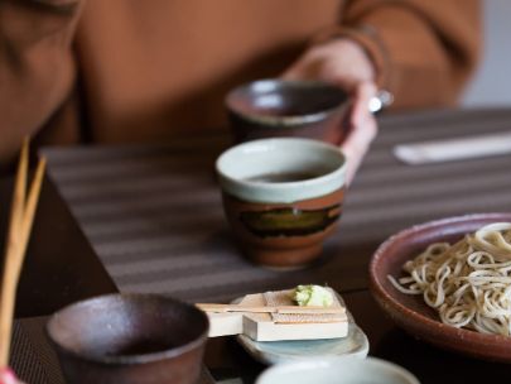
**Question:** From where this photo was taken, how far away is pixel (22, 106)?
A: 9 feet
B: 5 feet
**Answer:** B

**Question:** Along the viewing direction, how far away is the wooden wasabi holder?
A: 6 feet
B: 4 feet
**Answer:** B

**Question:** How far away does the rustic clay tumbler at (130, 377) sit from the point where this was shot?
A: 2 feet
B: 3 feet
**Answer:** B

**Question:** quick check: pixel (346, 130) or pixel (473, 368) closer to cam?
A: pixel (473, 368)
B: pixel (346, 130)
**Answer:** A

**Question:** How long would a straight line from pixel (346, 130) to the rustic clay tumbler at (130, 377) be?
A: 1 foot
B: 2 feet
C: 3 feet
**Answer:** B

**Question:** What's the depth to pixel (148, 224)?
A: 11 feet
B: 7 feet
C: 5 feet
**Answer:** C

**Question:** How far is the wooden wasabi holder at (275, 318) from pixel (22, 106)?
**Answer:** 2 feet.

